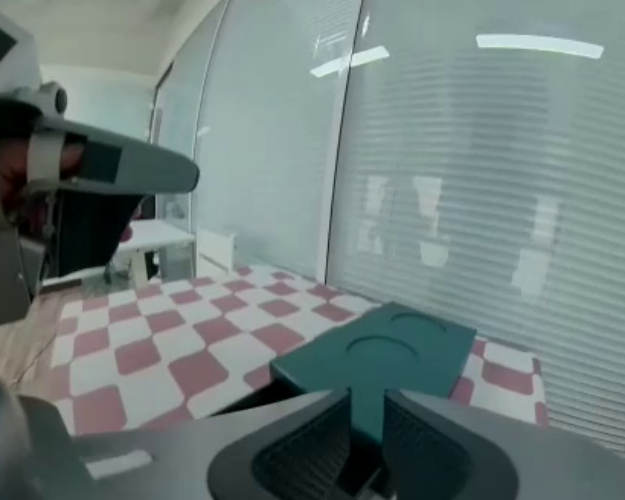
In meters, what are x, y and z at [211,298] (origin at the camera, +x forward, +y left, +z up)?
(0.516, 0.231, -0.102)

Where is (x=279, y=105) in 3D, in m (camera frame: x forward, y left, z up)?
(0.742, 0.127, 0.479)

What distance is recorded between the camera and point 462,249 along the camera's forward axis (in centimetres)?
39.1

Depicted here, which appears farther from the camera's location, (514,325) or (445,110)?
(445,110)

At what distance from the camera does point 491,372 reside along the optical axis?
9.54 inches

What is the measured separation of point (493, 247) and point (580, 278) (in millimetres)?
176

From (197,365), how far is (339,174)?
0.522 metres

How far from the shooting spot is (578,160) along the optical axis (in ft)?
0.721

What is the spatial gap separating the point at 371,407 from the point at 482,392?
0.195 m

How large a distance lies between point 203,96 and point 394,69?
45.90 inches

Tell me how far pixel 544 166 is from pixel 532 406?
1.300ft

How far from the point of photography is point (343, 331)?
0.263 metres

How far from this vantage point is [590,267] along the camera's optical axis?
21.3 centimetres

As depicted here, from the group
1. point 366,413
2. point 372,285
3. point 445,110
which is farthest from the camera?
point 372,285

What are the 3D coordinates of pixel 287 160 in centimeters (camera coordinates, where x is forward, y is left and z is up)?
(73.4, 8.5, 28.0)

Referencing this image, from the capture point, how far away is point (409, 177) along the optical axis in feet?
1.521

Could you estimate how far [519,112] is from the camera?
28.7cm

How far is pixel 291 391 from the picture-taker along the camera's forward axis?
0.607 feet

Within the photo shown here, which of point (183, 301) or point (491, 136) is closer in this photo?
point (491, 136)

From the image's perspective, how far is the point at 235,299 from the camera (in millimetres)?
515

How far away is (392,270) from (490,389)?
336mm

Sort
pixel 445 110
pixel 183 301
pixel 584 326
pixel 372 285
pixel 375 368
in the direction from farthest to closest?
1. pixel 372 285
2. pixel 183 301
3. pixel 445 110
4. pixel 584 326
5. pixel 375 368
